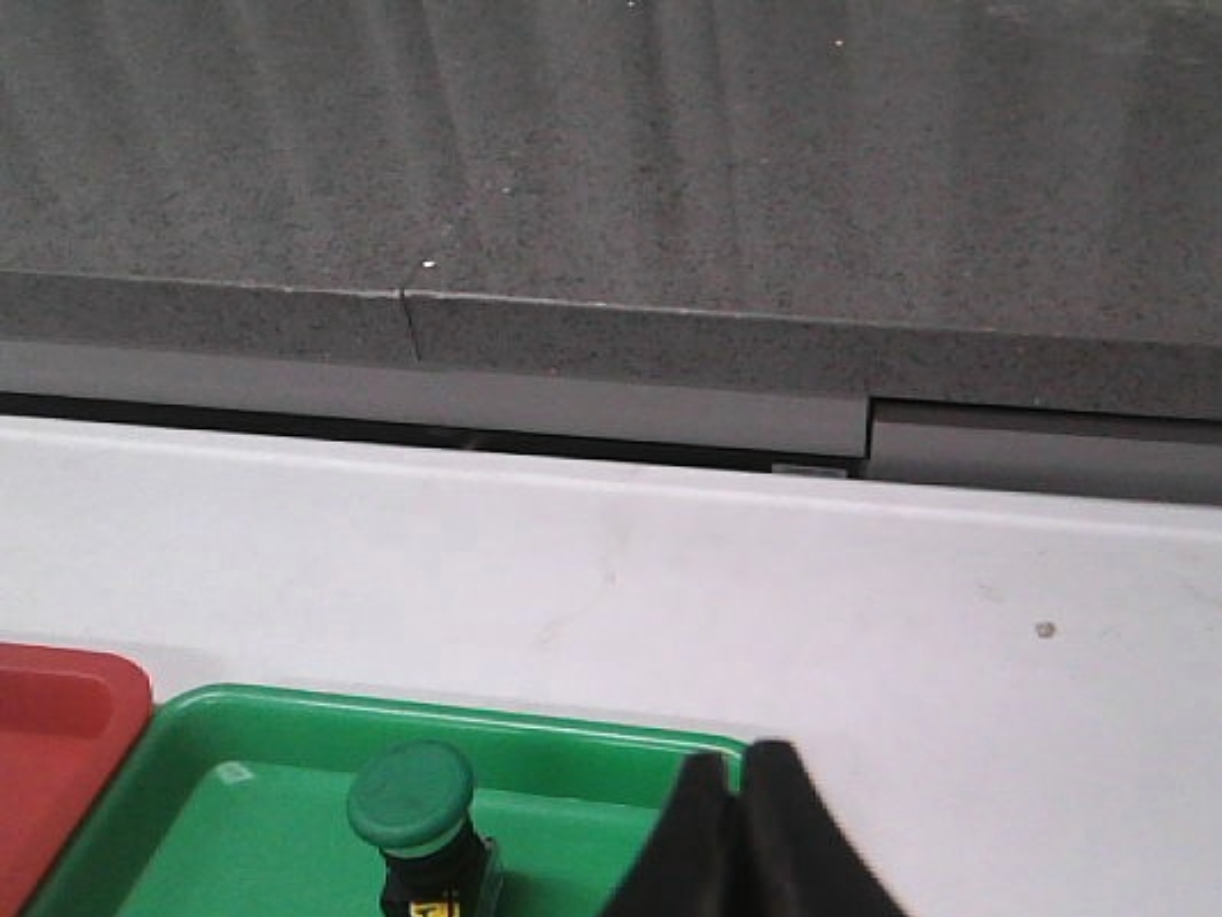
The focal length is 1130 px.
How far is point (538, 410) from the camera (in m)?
0.590
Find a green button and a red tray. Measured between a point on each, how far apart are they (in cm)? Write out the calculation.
Green button: at (410, 794), depth ≈ 34.7 cm
Red tray: at (74, 706), depth ≈ 45.5 cm
Offset across the image ≈ 16.4 cm
Depth offset = 45.5 − 34.7 = 10.8 cm
Straight-line distance = √(offset across the image² + depth offset²) = √(16.4² + 10.8²) = 19.6 cm
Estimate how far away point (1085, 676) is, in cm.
47.7
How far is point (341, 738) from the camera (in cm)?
44.2
